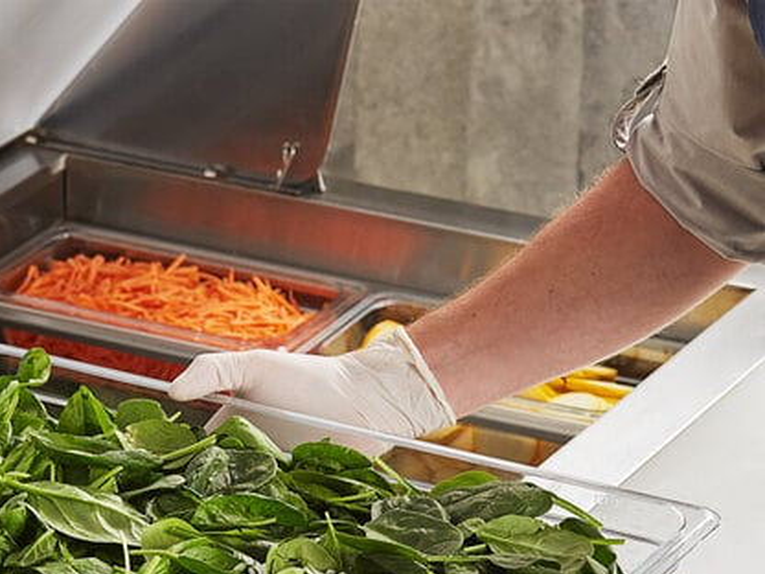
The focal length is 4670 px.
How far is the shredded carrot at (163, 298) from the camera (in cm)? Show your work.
Endpoints: (30, 265), (304, 324)
Physical span ≈ 20.7 cm
Span in pixels = √((304 - 30)² + (324 - 265)²) = 280 px
Depth = focal length × physical span / span in pixels = 4670 × 20.7 / 280 = 345.2 cm
